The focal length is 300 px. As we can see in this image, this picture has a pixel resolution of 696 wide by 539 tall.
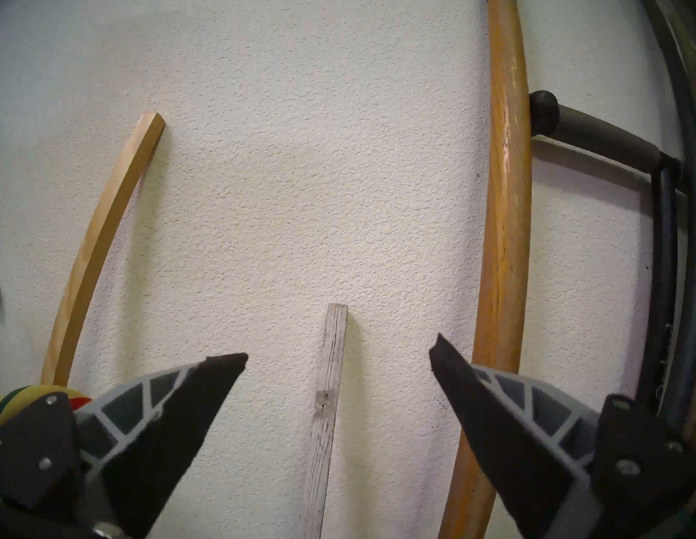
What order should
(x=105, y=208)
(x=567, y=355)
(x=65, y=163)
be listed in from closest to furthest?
(x=105, y=208) → (x=567, y=355) → (x=65, y=163)

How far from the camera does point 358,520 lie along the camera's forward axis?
10.69 inches

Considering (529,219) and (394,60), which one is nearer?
(529,219)

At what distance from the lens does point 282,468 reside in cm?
27.6

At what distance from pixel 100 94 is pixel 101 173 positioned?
4.47 inches

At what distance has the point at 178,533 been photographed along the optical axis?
10.55 inches

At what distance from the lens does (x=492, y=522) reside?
10.54 inches

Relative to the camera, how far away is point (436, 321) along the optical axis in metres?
0.29

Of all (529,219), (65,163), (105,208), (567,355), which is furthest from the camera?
(65,163)

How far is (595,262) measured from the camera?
0.955 ft

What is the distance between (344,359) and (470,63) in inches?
13.54

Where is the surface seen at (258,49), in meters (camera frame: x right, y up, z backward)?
(-0.099, 0.249, -0.313)

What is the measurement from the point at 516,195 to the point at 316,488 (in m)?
0.27

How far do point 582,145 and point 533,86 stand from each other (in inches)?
3.65

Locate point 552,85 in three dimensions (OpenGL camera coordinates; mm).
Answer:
(234, 211, -307)

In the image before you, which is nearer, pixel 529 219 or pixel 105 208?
pixel 529 219

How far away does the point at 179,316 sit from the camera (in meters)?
0.29

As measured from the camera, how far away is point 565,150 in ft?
0.99

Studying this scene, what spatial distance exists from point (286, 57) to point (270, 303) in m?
0.27

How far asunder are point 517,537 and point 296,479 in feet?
0.84

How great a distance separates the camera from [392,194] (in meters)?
0.30

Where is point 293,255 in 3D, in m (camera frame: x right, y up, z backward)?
(-0.053, 0.015, -0.294)

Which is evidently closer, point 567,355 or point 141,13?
point 567,355
